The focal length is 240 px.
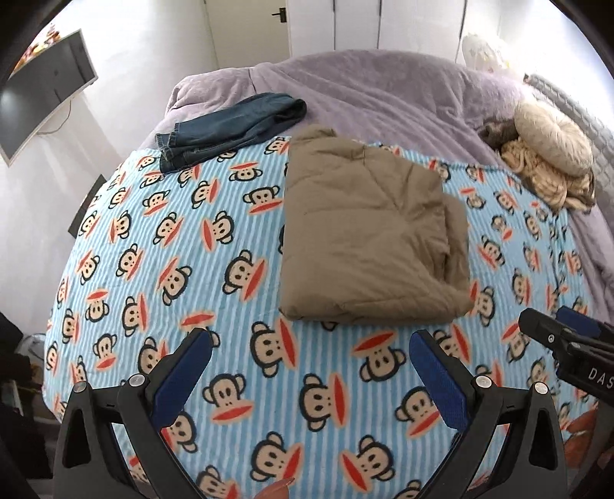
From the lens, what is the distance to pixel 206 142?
538 mm

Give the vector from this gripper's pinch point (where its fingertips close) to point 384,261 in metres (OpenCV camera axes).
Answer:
(0.094, -0.034, 0.151)

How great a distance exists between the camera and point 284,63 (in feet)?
2.461

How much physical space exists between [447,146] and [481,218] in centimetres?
30.3

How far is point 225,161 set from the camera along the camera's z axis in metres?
0.534

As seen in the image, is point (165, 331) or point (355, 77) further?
point (355, 77)

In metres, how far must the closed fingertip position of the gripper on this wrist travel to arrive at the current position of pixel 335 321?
0.196

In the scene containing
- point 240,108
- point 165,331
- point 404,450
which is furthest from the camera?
point 240,108

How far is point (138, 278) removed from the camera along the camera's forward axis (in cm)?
38.8

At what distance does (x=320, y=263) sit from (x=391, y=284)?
91mm

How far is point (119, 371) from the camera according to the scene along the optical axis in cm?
29.7

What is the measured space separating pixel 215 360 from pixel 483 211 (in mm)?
655

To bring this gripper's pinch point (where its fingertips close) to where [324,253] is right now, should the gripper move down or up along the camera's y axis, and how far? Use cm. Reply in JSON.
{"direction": "up", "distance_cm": 4.4}

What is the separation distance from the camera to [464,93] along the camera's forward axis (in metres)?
0.618

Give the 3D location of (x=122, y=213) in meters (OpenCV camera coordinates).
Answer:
(-0.464, -0.119, 0.450)

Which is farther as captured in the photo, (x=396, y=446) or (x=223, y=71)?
(x=223, y=71)

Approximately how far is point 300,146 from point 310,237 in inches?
8.14

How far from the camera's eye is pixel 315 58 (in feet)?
2.374

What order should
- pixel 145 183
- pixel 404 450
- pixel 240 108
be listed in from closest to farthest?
pixel 404 450, pixel 145 183, pixel 240 108

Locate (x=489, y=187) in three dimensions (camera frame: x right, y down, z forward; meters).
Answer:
(0.513, -0.207, 0.506)

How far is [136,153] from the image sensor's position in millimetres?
576

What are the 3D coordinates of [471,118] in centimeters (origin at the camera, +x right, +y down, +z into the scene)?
(65.4, -57.3, 65.6)

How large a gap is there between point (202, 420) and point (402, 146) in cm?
77.6

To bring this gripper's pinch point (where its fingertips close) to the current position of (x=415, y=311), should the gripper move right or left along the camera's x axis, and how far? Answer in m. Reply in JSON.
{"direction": "right", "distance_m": 0.133}

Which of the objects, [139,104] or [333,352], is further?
[139,104]

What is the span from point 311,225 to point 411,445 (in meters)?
0.354

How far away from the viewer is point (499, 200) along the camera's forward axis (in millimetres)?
479
